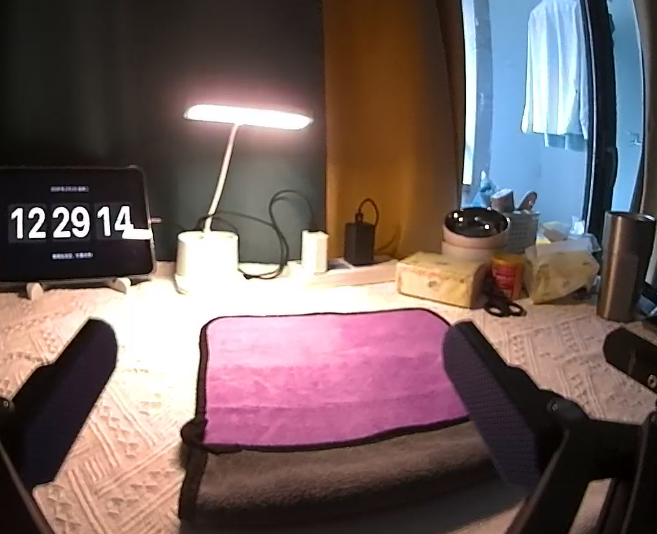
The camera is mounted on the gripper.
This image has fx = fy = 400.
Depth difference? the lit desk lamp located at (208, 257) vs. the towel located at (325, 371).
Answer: That's about 7.6 inches.
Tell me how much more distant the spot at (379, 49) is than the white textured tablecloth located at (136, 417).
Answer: It's 12.9 inches farther away.
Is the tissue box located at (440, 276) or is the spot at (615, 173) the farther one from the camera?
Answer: That would be the spot at (615, 173).
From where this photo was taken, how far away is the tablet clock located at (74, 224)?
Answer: The depth is 19.1 inches.
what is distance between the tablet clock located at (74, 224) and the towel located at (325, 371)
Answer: 16.1 inches
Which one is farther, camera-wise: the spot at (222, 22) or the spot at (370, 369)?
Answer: The spot at (222, 22), by depth.
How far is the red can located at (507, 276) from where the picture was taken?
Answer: It's 22.6 inches away.
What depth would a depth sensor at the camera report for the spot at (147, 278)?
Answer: I'd estimate 21.5 inches.
